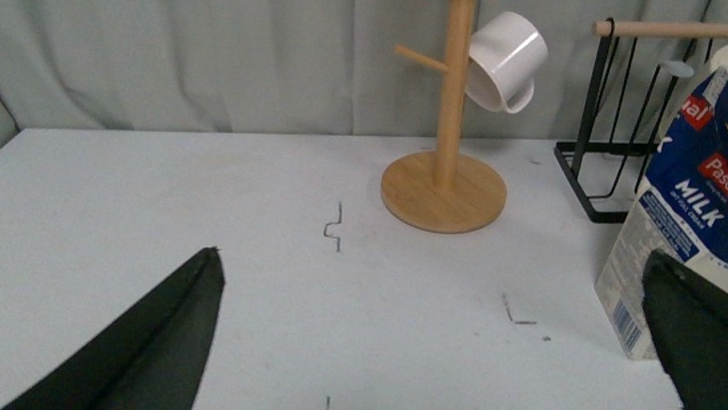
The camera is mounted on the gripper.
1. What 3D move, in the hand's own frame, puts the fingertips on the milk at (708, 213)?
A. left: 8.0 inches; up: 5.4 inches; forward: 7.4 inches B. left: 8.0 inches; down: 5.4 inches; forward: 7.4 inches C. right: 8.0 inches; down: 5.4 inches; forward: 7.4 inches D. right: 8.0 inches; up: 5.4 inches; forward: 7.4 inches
C
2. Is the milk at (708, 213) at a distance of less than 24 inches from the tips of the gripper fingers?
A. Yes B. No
A
